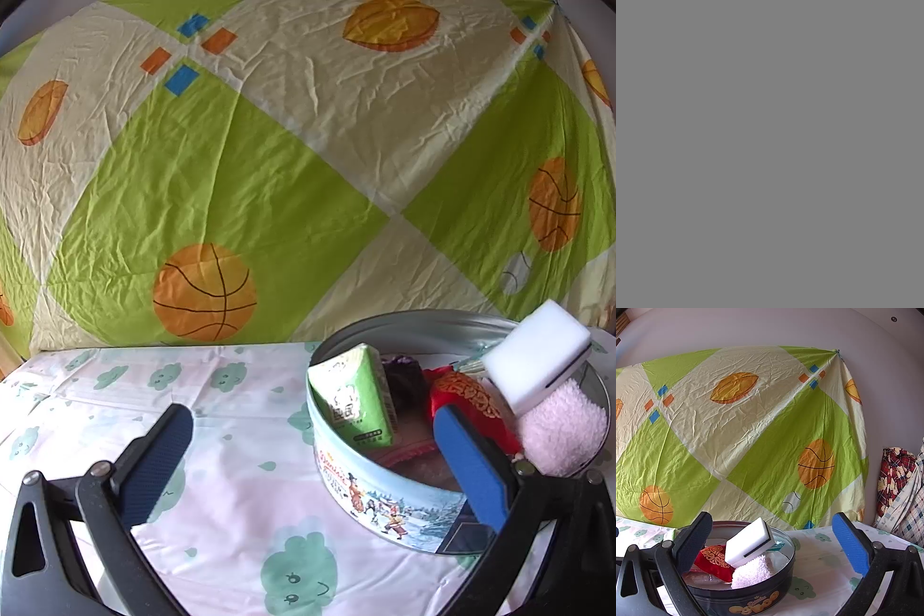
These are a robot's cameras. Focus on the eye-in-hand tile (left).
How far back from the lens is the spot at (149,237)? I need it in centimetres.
32.7 cm
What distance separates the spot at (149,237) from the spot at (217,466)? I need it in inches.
11.2 in
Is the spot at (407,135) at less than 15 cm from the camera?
no
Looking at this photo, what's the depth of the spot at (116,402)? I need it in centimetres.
28.2 cm
